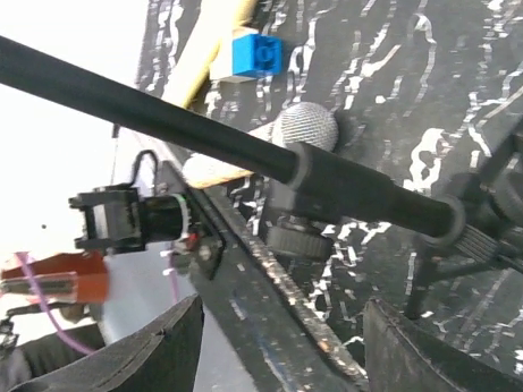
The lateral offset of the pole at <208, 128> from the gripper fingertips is 2.1 centimeters left.
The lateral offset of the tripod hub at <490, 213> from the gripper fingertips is 8.0 centimeters right.
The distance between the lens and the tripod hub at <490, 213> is 17.1 centimeters.
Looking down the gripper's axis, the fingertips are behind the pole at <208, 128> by 2.5 centimeters.
